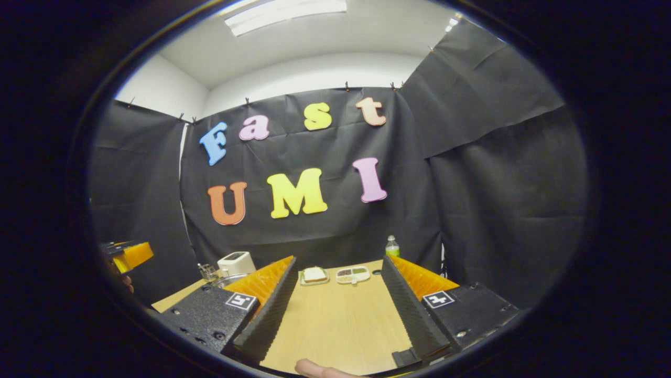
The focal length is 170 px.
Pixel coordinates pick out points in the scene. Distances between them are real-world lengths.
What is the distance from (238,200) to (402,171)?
1.113m

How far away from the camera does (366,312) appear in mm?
415

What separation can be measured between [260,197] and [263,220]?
171 mm

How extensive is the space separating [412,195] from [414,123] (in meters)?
0.636

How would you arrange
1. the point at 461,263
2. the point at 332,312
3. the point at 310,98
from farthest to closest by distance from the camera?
the point at 310,98
the point at 461,263
the point at 332,312

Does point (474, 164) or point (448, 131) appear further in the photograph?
point (448, 131)

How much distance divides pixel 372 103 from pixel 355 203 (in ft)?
3.084

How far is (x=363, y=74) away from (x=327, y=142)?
1.039m

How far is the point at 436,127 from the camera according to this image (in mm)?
870

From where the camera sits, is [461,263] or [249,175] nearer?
[461,263]

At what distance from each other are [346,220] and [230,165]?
2.978ft

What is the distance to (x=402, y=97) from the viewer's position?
114.5cm

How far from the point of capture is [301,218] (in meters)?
1.029

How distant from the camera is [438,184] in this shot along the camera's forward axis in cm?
94.0

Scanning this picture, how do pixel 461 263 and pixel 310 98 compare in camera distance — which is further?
pixel 310 98

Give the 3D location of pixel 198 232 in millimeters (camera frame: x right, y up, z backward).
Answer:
(-946, -305, -832)

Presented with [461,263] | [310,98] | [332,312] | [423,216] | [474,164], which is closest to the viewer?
[332,312]

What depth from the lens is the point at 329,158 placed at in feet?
3.637

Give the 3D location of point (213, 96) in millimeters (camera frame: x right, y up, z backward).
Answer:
(-1425, 1254, -1220)

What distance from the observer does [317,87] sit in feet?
4.259

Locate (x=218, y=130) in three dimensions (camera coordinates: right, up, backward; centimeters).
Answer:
(-94.9, 57.0, -102.4)

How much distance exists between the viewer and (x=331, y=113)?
1.178 m

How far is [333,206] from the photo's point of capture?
3.416 ft
